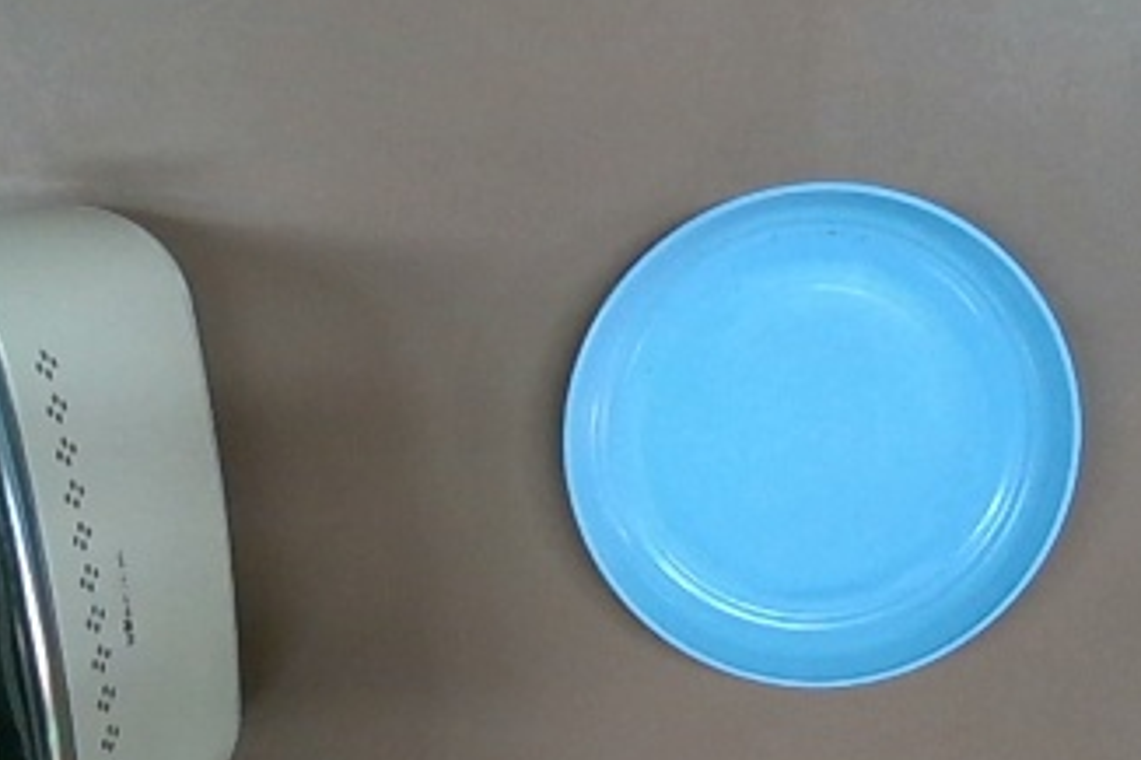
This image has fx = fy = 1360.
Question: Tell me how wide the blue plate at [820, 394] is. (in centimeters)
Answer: About 20.0 centimeters across.

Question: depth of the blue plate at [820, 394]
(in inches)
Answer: That's 21.0 inches.

